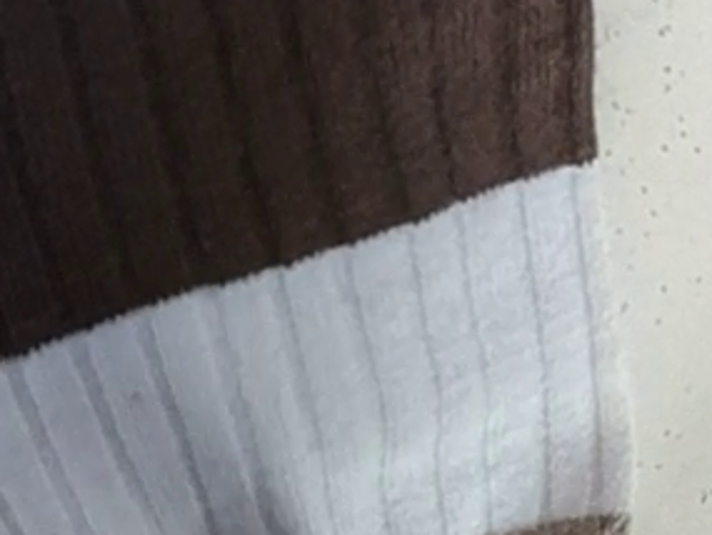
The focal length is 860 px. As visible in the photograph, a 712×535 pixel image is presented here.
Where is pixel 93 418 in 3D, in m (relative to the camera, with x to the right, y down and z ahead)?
(-0.025, 0.015, 0.081)

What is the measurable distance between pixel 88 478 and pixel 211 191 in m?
0.032

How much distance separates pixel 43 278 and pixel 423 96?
4.0cm

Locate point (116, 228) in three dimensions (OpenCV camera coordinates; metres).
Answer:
(-0.022, -0.003, 0.076)

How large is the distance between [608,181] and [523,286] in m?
0.016

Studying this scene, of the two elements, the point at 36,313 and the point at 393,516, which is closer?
the point at 36,313

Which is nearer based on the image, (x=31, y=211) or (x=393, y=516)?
(x=31, y=211)

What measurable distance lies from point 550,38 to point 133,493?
63 mm

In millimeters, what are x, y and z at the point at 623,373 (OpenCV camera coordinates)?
(33, 13, 102)

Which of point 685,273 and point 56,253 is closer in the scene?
point 56,253

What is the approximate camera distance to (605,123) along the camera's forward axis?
95 millimetres

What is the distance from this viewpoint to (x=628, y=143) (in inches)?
3.77

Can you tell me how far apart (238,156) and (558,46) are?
0.036m

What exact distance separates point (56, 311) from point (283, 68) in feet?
0.101

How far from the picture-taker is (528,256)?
92 millimetres

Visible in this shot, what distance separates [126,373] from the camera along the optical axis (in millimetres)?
81

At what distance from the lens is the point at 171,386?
8.2 cm

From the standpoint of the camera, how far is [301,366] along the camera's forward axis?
8.7 centimetres

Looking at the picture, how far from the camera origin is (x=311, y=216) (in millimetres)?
82

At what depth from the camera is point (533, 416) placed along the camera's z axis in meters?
0.098

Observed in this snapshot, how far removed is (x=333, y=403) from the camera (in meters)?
0.089
